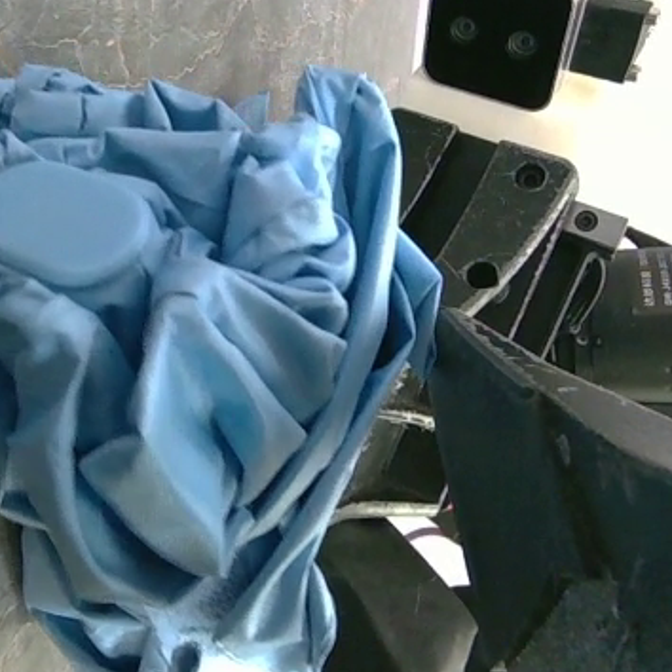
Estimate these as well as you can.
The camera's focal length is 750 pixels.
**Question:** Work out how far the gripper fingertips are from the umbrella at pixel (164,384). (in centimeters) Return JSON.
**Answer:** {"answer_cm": 6.1}

